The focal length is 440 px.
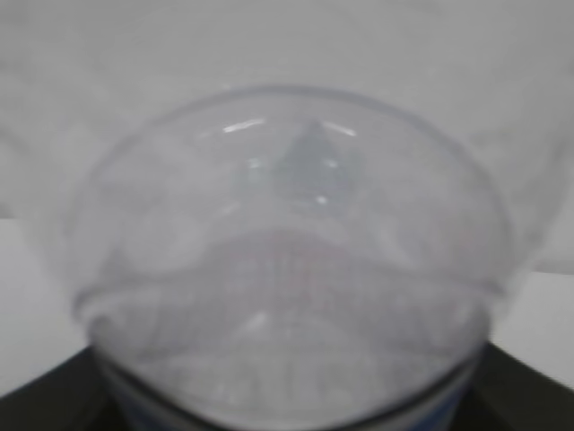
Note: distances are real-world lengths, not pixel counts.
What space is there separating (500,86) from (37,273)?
0.33 meters

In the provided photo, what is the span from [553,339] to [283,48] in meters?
0.24

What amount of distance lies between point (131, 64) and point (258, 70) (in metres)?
0.09

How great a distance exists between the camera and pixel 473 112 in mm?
281

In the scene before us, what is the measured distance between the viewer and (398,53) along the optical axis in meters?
0.27

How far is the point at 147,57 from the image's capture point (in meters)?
0.29

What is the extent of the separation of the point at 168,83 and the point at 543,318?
0.29 metres

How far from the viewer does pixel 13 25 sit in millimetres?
287

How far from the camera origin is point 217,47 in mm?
278

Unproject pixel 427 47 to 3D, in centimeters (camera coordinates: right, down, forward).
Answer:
(8.2, -9.0, 26.3)

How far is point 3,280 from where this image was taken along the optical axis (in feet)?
0.97

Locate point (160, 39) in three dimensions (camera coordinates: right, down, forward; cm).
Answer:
(-8.1, -10.1, 28.0)

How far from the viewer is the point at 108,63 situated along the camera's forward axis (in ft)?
0.96

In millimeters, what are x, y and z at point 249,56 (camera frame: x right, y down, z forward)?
(-25, -91, 279)

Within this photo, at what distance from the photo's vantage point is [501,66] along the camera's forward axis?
26.4 centimetres

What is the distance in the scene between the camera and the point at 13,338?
25.8 centimetres

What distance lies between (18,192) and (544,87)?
391mm
